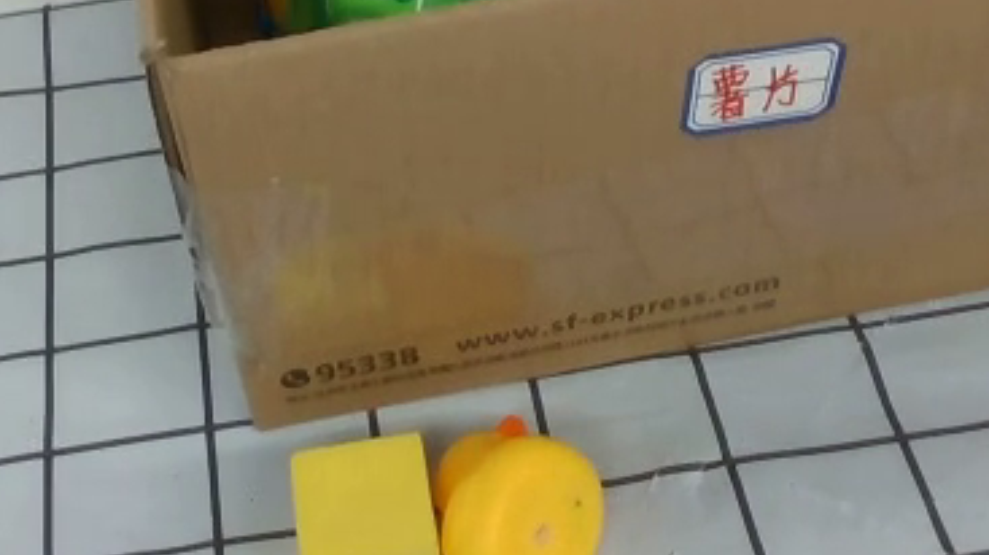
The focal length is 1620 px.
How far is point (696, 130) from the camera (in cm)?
40.2
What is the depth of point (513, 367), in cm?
47.3
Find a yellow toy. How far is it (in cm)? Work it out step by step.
Location: (362, 494)
Edge pixels: (300, 542), (433, 522)
Size in pixels = √((433 - 300)² + (542 - 522)²) = 134 px
Physical size ≈ 3.4 cm
Distance from the camera = focal length · physical size / size in pixels = 1620 · 3.4 / 134 = 41.1 cm
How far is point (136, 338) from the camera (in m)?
0.512
